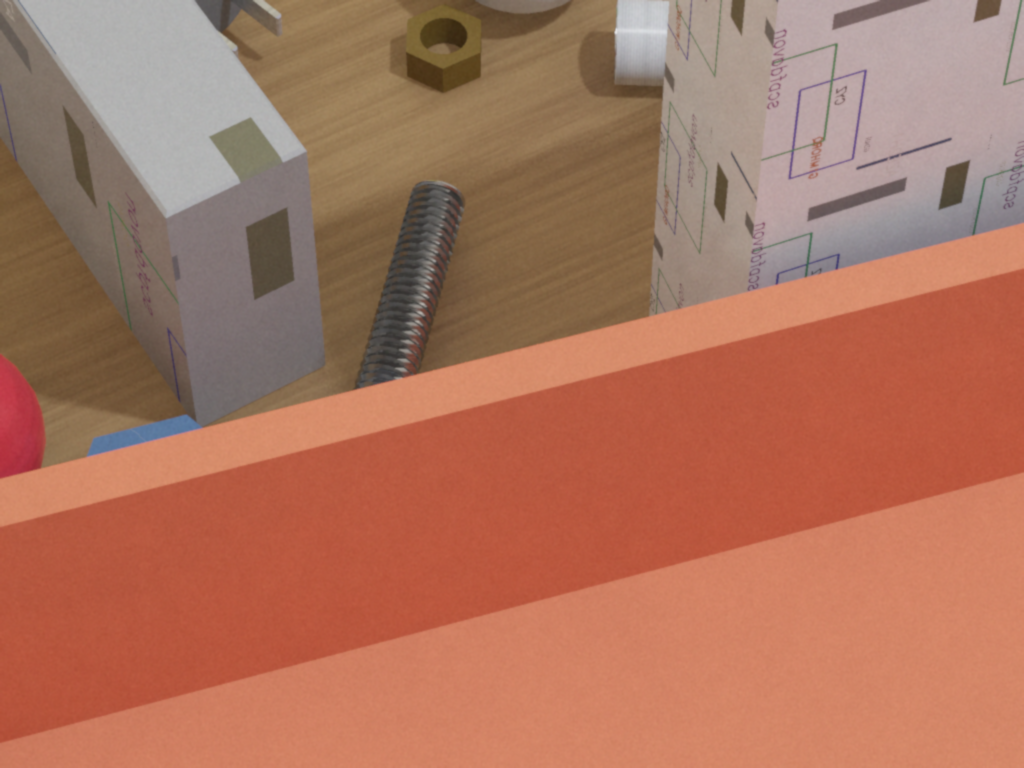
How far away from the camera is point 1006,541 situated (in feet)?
1.96

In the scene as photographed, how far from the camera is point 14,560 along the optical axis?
525 millimetres

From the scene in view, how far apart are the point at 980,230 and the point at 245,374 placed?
0.15 meters

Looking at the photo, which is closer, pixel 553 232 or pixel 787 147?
pixel 787 147

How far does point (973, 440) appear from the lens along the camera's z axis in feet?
1.94

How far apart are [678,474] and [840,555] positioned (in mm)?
47

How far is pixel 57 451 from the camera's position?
61.4 centimetres

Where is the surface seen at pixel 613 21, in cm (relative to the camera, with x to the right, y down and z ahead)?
(2.2, -8.0, 67.8)

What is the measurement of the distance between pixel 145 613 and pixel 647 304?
138 millimetres

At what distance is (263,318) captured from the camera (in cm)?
60.0

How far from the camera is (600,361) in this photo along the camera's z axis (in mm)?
535

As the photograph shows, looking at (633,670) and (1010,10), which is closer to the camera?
(1010,10)

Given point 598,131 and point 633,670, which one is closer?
point 633,670

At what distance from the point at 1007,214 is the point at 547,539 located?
0.342ft

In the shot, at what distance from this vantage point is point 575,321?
2.073ft

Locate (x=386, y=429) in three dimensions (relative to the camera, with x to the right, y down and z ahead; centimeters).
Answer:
(-2.2, 0.8, 52.7)

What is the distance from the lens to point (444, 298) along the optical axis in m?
0.64
